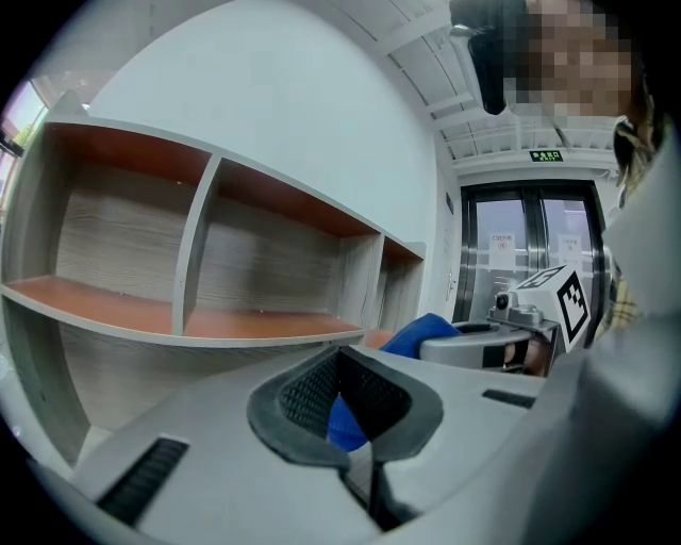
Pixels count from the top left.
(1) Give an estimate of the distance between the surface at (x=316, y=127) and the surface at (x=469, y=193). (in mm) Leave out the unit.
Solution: 2301
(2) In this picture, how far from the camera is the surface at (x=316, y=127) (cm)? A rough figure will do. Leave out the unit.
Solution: 34
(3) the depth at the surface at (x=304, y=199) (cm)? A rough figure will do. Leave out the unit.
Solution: 23
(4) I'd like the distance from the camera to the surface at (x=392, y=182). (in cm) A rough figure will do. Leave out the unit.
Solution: 57
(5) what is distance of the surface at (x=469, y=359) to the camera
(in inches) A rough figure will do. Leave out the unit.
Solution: 4
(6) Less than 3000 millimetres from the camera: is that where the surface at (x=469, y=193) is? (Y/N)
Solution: Y
